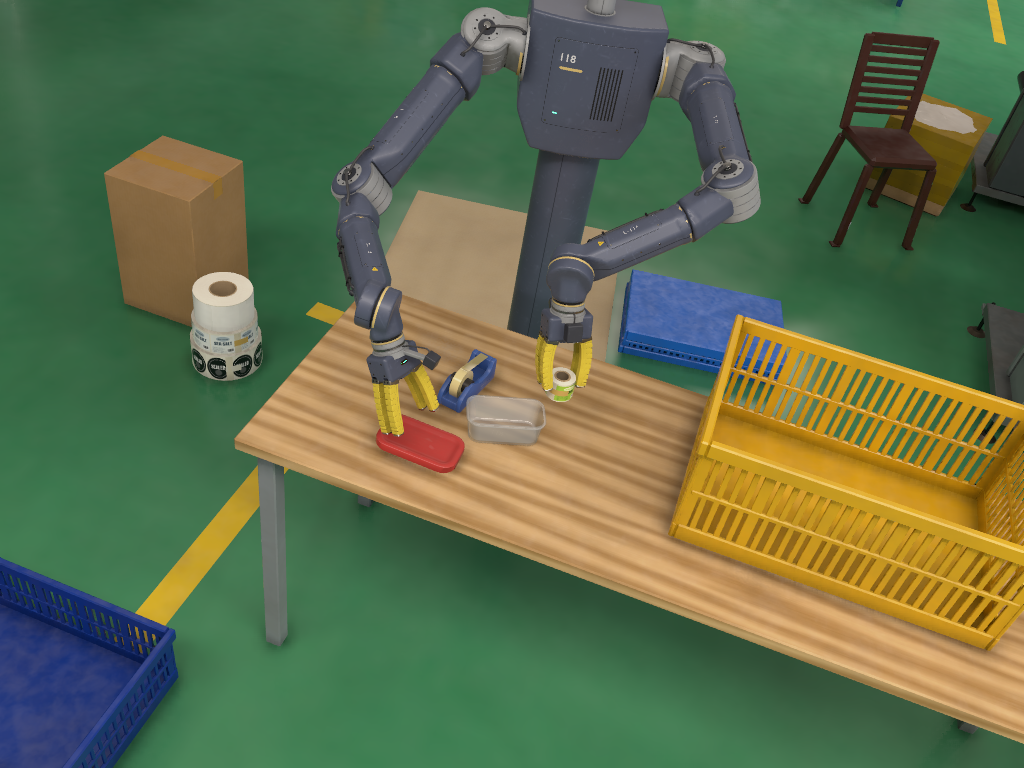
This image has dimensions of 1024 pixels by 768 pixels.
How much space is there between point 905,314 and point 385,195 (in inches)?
105.87

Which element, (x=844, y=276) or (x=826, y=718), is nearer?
(x=826, y=718)

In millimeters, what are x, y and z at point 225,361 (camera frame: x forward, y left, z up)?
(2914, 896, 70)

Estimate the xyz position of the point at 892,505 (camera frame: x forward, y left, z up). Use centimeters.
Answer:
(156.0, -63.7, -20.3)

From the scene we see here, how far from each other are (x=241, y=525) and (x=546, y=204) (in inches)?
47.13

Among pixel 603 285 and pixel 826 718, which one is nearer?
pixel 826 718

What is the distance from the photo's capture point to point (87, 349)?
2.982 m

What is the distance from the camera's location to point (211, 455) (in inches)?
107.20

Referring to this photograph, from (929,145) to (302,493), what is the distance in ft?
11.193

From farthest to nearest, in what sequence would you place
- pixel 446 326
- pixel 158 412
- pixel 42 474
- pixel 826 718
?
pixel 158 412, pixel 42 474, pixel 826 718, pixel 446 326

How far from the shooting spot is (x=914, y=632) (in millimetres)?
1696

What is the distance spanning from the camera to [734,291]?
3603 millimetres

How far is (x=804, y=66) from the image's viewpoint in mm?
5842

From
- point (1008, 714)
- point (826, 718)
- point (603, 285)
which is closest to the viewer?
point (1008, 714)

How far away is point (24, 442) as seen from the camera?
2657 mm

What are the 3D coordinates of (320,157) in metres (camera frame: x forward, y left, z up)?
(4.114, 0.845, 1.000)

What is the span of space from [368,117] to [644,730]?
3219mm

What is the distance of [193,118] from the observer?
421.1 cm

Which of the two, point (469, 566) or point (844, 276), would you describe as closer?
point (469, 566)

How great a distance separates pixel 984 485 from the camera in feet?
6.404

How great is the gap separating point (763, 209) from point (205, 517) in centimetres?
294.6

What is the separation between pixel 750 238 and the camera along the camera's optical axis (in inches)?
162.57

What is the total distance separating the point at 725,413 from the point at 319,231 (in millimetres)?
2138
